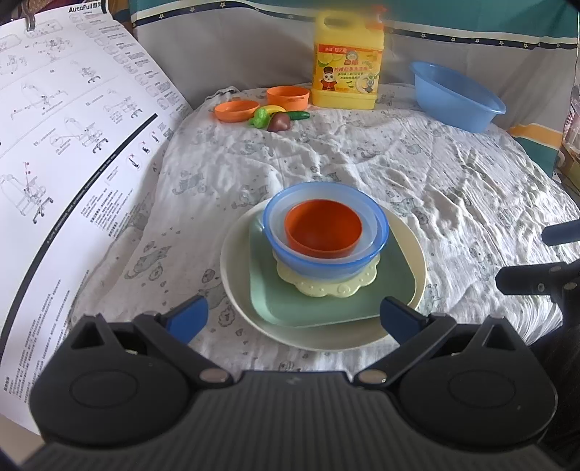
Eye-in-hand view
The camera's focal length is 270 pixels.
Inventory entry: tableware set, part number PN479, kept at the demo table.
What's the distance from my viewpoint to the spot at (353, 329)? Around 0.199 metres.
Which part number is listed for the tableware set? The tableware set is listed under part number PN479.
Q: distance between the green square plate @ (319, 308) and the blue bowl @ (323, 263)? 0.044 metres or so.
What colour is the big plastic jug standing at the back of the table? The jug at the back is yellow.
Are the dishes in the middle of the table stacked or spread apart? Stacked on top of one another
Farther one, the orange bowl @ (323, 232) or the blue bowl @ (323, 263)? I'd go with the orange bowl.
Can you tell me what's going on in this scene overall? A black gripper is facing a table covered with a patterned cloth, where several plates and bowls are gathered in the middle. Behind them are more containers and some small colourful items, and a large printed sheet with diagrams and text lies along the left side.
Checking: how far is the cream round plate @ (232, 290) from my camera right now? The depth is 0.217 metres.
